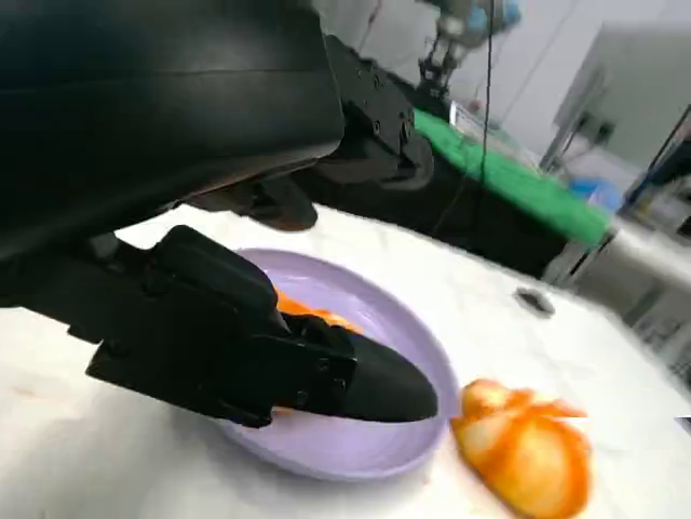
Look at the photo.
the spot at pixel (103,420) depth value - 202 millimeters
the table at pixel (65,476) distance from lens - 176 millimeters
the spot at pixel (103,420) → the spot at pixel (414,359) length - 215 millimeters
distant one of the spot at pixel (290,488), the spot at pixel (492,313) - the spot at pixel (492,313)
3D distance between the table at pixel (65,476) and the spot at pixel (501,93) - 2113 millimeters
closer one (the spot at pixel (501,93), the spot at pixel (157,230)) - the spot at pixel (157,230)
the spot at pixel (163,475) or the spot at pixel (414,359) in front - the spot at pixel (163,475)
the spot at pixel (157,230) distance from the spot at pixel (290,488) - 237 millimeters
